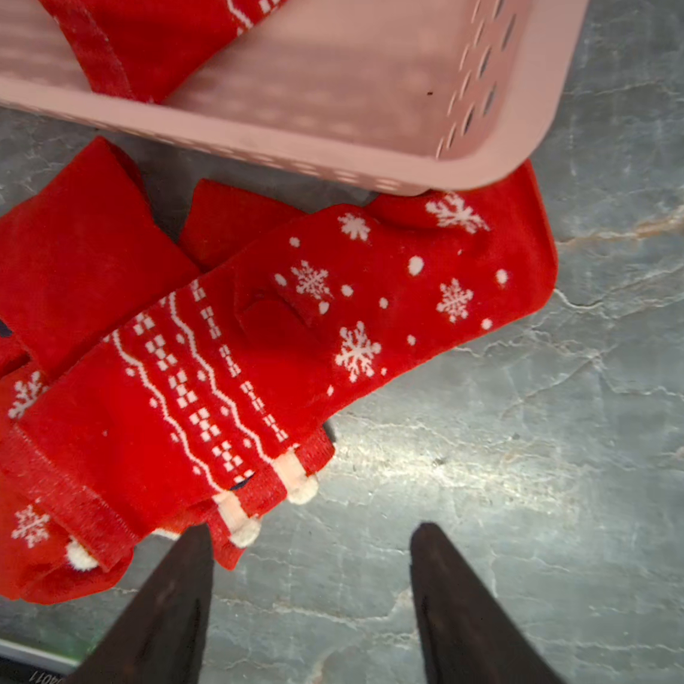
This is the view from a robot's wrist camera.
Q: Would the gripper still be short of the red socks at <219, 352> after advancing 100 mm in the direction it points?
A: no
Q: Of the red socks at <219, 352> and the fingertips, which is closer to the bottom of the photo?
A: the fingertips
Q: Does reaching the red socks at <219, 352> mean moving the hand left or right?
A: left
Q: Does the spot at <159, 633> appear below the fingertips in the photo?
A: yes
